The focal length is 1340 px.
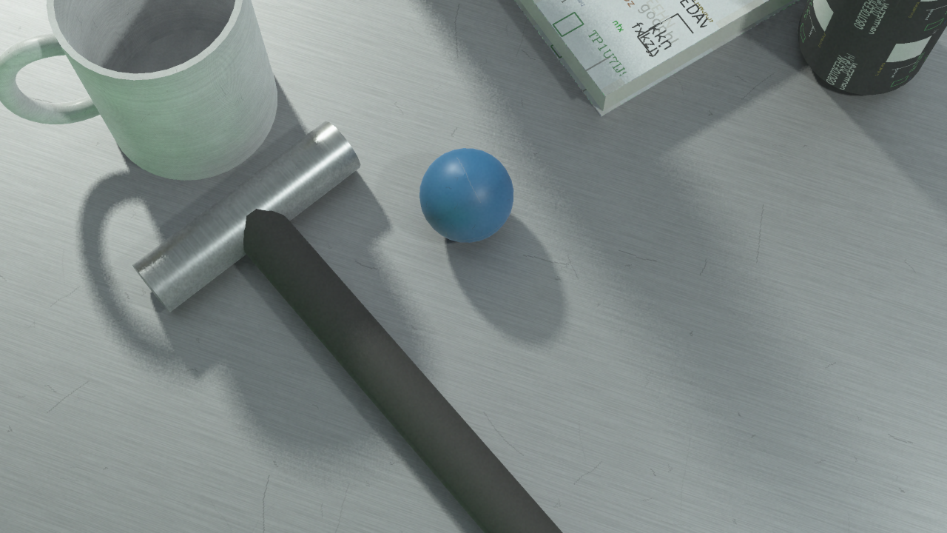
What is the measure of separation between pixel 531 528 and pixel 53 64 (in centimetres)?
32.7

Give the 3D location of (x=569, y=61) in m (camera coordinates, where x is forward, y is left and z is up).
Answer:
(0.649, -0.047, 0.099)

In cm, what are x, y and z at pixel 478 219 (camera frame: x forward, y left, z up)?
(58.9, -0.2, 2.1)

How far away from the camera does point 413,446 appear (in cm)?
57.2

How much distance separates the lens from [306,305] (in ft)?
1.926

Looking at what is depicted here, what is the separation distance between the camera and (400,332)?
0.606 metres

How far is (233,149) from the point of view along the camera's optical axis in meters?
0.621

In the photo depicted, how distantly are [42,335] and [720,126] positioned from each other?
1.087 ft

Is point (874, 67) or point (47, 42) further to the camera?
point (874, 67)

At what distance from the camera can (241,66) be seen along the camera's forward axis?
576mm

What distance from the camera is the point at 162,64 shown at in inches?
25.64

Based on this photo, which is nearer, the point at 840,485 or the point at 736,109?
the point at 840,485

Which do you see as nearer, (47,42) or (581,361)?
(47,42)

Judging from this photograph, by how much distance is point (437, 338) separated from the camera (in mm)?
605

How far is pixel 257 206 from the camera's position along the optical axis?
60.1 cm

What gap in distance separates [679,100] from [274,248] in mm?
209

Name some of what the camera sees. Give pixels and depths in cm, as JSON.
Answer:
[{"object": "mug", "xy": [163, 107], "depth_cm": 56.5}]

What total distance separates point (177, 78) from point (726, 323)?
0.265 metres
